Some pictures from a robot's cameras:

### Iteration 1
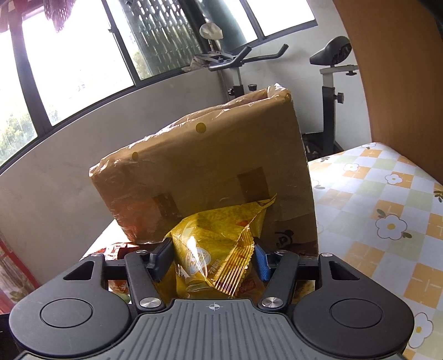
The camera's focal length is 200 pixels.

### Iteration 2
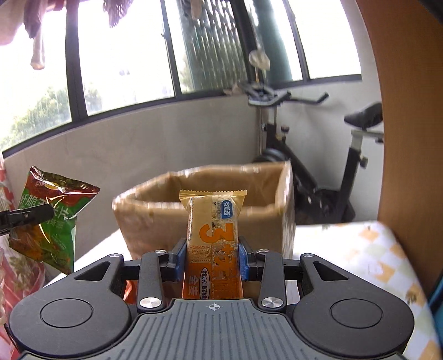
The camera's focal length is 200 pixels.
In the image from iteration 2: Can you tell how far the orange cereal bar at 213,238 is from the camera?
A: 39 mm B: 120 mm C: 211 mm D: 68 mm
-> B
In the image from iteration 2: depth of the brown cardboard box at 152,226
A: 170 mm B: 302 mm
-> B
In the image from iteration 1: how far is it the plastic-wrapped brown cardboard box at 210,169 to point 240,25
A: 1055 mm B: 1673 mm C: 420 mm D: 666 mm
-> B
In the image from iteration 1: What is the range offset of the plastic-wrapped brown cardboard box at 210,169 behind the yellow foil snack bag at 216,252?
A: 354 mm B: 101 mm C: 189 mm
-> B
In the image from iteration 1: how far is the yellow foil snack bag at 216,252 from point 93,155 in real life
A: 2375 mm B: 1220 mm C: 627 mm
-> B
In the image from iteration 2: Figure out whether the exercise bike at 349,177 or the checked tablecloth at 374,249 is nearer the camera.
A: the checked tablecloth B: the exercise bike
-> A
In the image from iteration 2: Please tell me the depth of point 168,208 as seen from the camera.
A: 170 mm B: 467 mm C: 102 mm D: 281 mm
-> D
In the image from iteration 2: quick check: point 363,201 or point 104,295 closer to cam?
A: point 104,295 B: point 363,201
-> A
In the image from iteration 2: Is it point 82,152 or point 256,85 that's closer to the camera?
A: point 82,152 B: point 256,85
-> A
